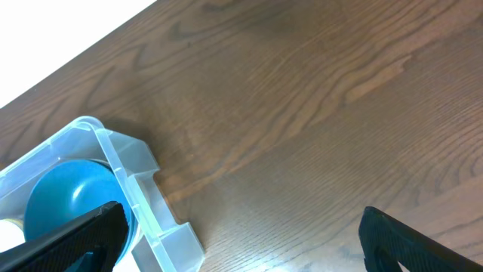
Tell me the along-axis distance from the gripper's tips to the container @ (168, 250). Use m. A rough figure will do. 0.14 m
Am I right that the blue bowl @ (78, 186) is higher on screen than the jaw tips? yes
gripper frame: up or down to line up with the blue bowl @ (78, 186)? down
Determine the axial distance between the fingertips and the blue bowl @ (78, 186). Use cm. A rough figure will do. 24 cm
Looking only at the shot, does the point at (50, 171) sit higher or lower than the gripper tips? higher
